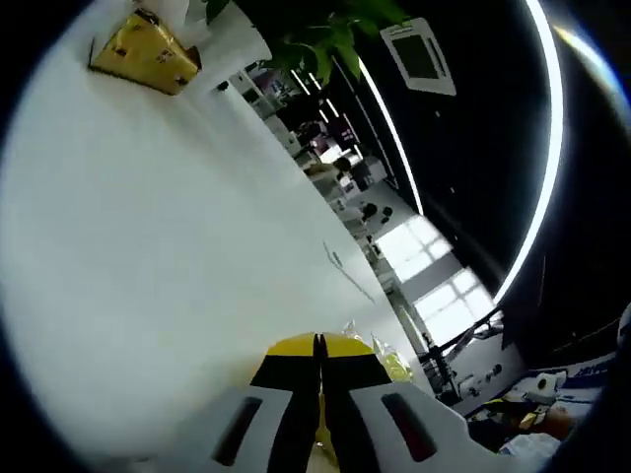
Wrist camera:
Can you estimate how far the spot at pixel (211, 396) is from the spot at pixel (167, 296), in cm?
5 centimeters.
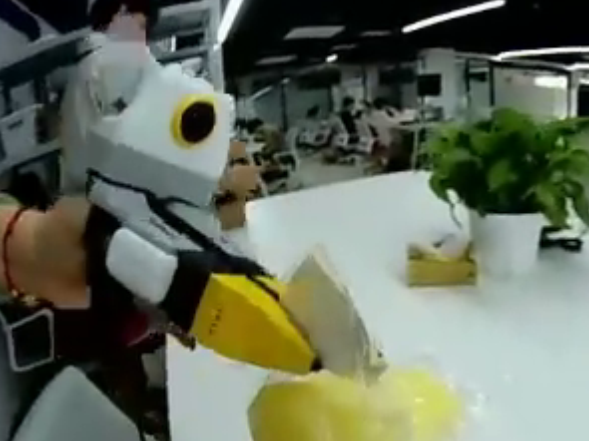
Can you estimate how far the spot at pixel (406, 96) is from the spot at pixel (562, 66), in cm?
234 centimeters.
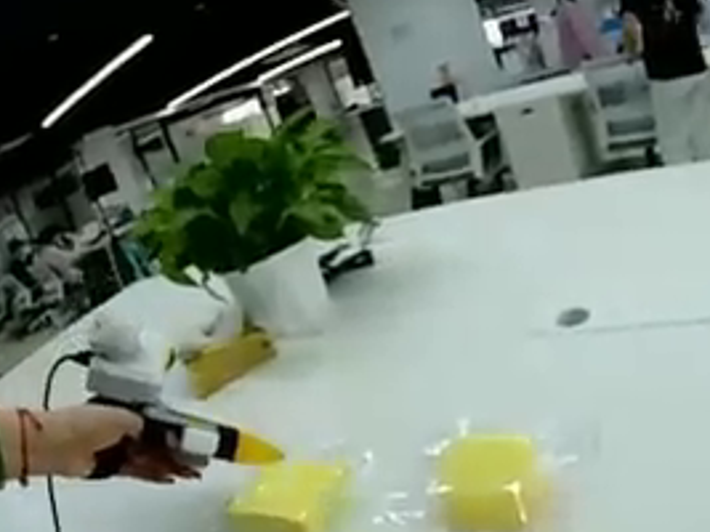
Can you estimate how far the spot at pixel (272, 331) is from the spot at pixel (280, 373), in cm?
12 centimeters.
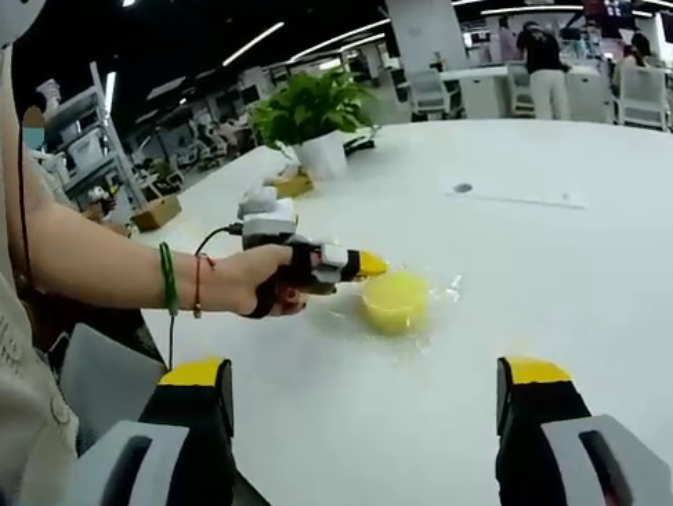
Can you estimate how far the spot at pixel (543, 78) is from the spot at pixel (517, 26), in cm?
304 centimeters.
